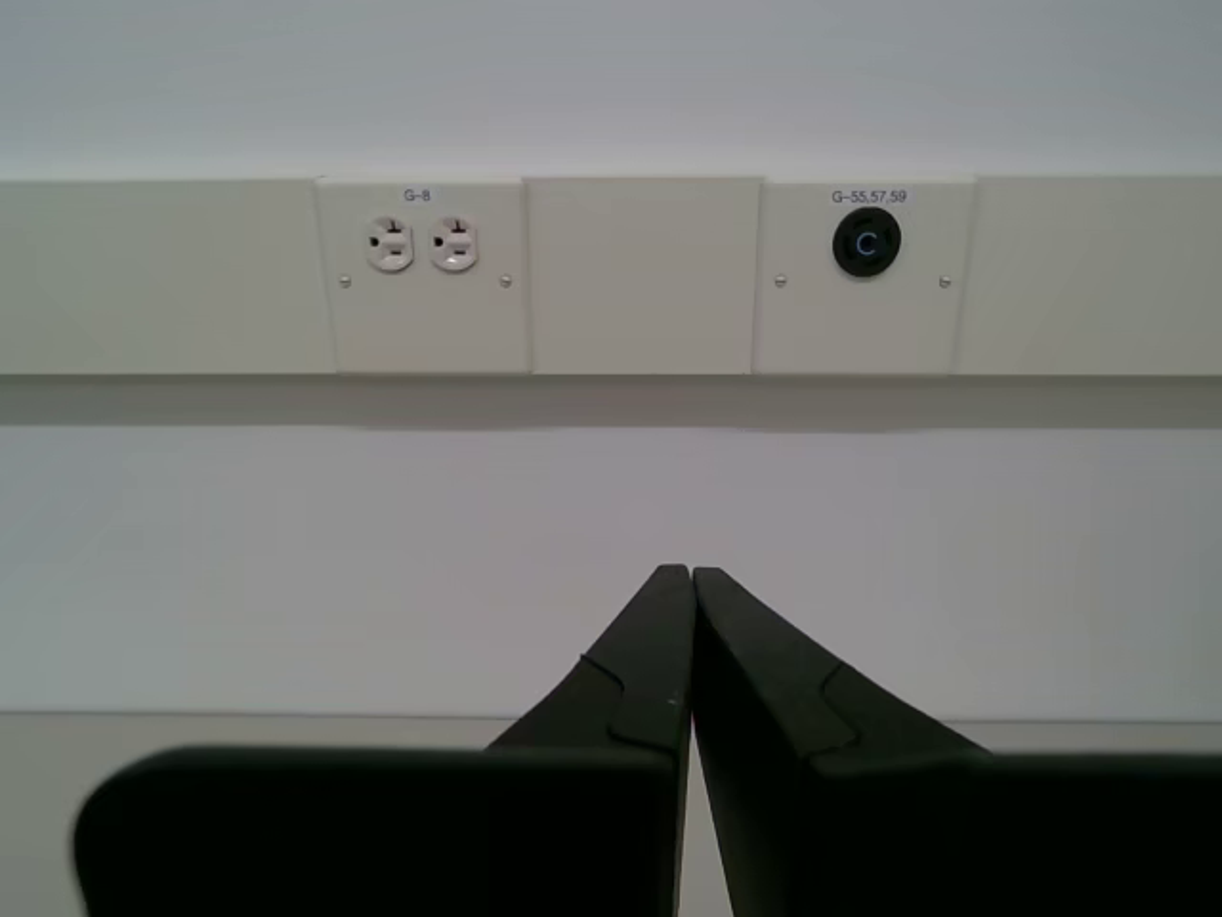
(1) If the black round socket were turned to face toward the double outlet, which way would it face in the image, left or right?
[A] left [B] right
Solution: A
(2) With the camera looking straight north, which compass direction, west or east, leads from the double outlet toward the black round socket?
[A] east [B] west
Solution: A
